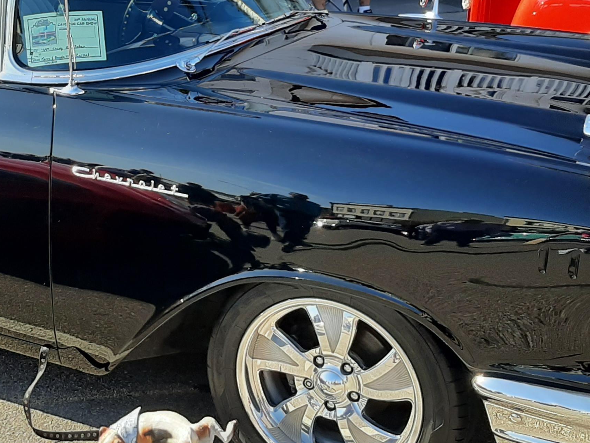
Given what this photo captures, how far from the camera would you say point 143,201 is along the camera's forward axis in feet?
9.64

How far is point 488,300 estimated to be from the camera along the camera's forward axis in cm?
270

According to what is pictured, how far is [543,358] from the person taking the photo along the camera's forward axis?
107 inches

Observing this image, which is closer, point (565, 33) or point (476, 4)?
point (565, 33)

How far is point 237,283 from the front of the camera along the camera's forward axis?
2898mm

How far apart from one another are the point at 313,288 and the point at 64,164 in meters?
0.81

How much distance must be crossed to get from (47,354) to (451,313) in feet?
4.14

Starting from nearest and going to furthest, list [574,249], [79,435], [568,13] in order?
[574,249], [79,435], [568,13]

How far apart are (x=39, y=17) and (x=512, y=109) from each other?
1.42 m

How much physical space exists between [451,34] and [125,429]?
6.51 feet

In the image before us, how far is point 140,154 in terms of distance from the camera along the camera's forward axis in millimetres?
2950

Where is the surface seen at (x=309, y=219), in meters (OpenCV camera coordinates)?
(0.04, -0.01, 2.79)

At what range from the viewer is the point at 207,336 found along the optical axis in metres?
3.15

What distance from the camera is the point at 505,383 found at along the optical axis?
8.94 ft

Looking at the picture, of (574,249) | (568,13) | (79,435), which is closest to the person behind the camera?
(574,249)

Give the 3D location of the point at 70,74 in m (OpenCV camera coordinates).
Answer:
(-0.67, -0.44, 3.11)

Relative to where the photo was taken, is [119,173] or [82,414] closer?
[119,173]

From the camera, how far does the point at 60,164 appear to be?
119 inches

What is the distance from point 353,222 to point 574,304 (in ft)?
1.82

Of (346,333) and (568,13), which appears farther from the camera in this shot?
(568,13)

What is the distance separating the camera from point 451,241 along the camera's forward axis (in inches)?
106

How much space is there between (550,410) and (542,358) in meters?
0.12

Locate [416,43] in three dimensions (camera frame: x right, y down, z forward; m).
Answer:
(0.43, -0.64, 3.89)
